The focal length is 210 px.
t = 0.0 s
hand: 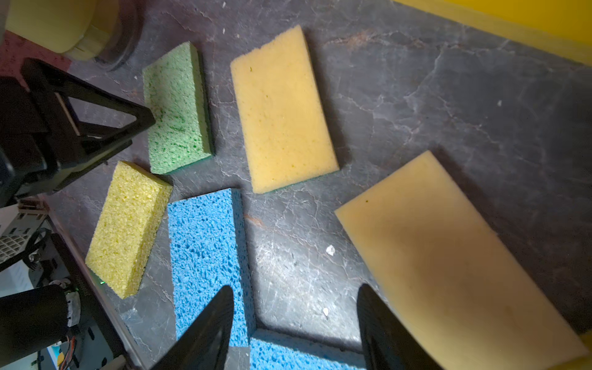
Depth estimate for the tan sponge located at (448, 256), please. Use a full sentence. In this image, the depth of the tan sponge located at (448, 256) is roughly 12.0 centimeters.
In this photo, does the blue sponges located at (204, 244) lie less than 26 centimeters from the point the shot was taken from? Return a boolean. True
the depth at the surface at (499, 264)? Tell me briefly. The depth of the surface at (499, 264) is 11.2 centimeters.
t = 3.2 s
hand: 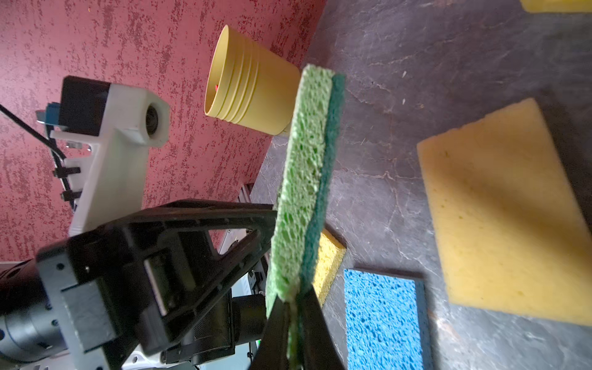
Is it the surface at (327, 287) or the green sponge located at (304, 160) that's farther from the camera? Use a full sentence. Comparing how far the surface at (327, 287) and the green sponge located at (304, 160) are from the camera, the farther is the surface at (327, 287).
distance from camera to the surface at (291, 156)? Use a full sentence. The surface at (291, 156) lies at roughly 8.4 centimeters from the camera.
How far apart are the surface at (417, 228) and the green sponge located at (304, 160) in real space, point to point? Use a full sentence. The green sponge located at (304, 160) lies at a distance from the surface at (417, 228) of about 15.9 centimeters.
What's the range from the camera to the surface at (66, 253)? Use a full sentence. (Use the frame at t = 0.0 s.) Relative to the camera, the surface at (66, 253) sits at a depth of 27.4 centimeters.
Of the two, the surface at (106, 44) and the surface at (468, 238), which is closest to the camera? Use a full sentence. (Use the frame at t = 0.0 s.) Out of the surface at (106, 44) and the surface at (468, 238), closest to the camera is the surface at (468, 238).
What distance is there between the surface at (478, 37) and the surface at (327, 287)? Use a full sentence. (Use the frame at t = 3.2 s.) The surface at (327, 287) lies at a distance from the surface at (478, 37) of about 27.4 centimeters.
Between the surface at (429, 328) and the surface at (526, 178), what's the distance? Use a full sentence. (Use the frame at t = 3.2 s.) The surface at (429, 328) and the surface at (526, 178) are 12.6 centimeters apart.
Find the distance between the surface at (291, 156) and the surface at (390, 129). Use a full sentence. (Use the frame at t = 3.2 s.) The real-world distance between the surface at (291, 156) and the surface at (390, 129) is approximately 18.3 centimeters.
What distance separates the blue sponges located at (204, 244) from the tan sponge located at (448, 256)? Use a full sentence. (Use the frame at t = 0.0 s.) The distance of the blue sponges located at (204, 244) from the tan sponge located at (448, 256) is about 18.3 centimeters.
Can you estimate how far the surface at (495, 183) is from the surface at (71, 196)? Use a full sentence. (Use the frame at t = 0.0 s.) The actual distance between the surface at (71, 196) and the surface at (495, 183) is close to 46.5 centimeters.
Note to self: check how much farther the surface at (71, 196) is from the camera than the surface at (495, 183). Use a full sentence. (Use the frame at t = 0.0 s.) The range offset of the surface at (71, 196) beyond the surface at (495, 183) is 15.7 centimeters.
